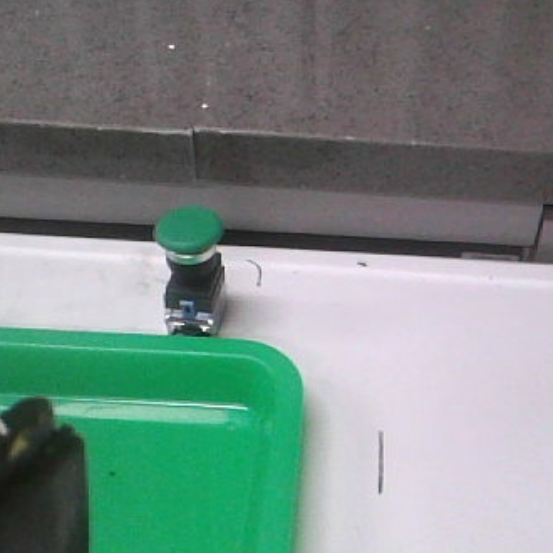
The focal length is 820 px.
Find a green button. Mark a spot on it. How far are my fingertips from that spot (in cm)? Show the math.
Where the fingertips would meet: at (345, 451), depth: about 11.7 cm
Green button: at (190, 228), depth: about 46.3 cm
Forward = object depth - fingertip depth = 46.3 - 11.7 = 34.6 cm
Right of the fingertips: about -7.9 cm
Down from the fingertips: about -3.0 cm
Distance = sqrt(forward^2 + right^2 + down^2) = sqrt(34.6^2 + (-7.9)^2 + (-3.0)^2) = 35.6 cm
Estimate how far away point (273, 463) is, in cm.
39.9
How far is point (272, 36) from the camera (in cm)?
61.2
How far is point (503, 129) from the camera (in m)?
0.519
